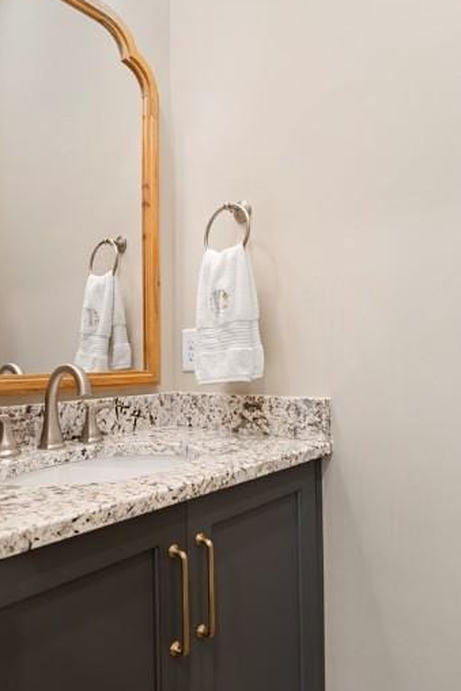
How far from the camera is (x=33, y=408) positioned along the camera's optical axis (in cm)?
117

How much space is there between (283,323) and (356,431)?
336mm

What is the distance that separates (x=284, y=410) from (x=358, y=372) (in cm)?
22

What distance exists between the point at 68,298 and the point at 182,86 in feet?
2.52

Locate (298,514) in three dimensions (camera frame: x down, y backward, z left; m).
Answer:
(0.39, -1.12, -0.16)

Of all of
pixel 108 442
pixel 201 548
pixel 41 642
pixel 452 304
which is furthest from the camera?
pixel 108 442

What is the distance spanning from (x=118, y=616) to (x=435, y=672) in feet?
2.36

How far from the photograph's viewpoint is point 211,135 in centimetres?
146

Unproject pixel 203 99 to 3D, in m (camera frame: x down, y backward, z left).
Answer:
(-0.72, -1.49, 0.08)

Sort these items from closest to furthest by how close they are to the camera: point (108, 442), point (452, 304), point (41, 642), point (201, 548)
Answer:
1. point (41, 642)
2. point (201, 548)
3. point (452, 304)
4. point (108, 442)

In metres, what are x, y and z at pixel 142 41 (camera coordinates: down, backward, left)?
(-0.89, -1.49, 0.26)

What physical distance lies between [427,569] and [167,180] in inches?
50.4

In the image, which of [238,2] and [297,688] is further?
[238,2]

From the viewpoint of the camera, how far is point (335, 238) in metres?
1.19

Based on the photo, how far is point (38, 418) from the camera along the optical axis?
118cm

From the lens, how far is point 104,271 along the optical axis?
138 centimetres

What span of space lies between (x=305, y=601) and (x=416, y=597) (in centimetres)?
25

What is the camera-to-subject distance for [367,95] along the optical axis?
113 centimetres

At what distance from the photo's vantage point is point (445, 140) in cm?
101

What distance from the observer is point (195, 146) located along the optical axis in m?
1.51

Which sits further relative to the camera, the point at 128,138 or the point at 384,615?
the point at 128,138

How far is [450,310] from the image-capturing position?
100 centimetres

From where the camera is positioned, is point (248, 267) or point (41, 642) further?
point (248, 267)
